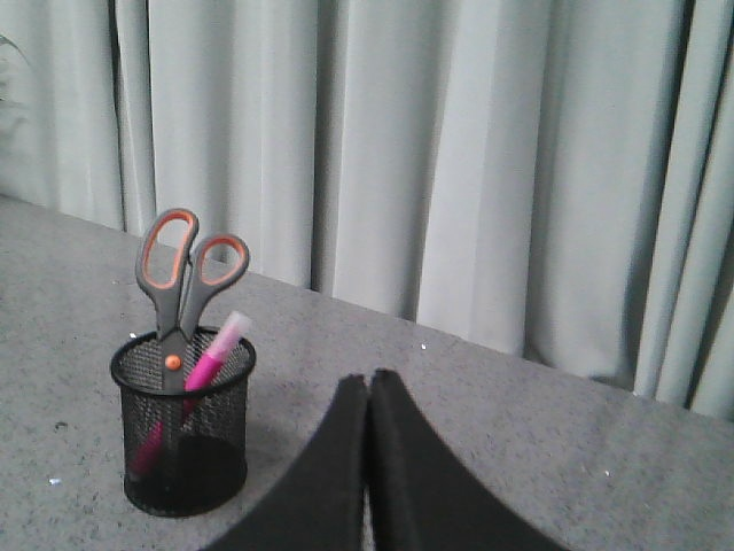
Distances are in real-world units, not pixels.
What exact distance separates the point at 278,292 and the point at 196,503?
362mm

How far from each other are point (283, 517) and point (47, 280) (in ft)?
2.309

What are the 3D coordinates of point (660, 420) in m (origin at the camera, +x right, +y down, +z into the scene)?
(0.270, 0.147, 0.529)

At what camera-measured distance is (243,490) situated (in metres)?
0.390

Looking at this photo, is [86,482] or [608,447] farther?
[608,447]

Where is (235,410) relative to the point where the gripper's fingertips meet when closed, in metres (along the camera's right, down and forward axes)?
(-0.089, 0.064, 0.250)

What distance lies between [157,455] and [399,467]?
1.048ft

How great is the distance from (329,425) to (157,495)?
325 millimetres

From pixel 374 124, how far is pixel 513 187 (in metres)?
0.172

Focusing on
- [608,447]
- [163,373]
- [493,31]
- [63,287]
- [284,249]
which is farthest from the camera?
[284,249]

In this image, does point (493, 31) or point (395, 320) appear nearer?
point (493, 31)

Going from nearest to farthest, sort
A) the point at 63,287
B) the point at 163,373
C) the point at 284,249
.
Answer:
the point at 163,373, the point at 63,287, the point at 284,249

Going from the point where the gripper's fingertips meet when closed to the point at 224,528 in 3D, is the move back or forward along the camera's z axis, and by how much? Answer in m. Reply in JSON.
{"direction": "forward", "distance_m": 0.240}

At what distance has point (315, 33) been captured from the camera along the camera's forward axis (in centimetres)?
65.8

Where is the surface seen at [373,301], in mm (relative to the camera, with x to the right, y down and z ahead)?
(2, 48, 704)

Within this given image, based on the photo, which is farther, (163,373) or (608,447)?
(608,447)

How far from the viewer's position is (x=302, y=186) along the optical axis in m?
0.706

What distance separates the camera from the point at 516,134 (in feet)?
1.847

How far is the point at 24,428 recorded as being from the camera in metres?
0.422

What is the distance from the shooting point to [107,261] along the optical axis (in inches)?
29.12

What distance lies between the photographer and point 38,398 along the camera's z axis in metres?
0.456

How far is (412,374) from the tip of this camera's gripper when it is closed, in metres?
0.451

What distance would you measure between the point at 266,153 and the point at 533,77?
1.065ft

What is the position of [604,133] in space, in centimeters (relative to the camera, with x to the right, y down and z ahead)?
(23.2, -12.8, 56.1)

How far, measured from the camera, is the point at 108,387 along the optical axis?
18.99 inches

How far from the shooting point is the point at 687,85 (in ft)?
1.675

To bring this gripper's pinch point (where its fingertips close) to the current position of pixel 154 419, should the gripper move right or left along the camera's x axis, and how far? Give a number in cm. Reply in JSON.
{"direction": "left", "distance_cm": 13.1}
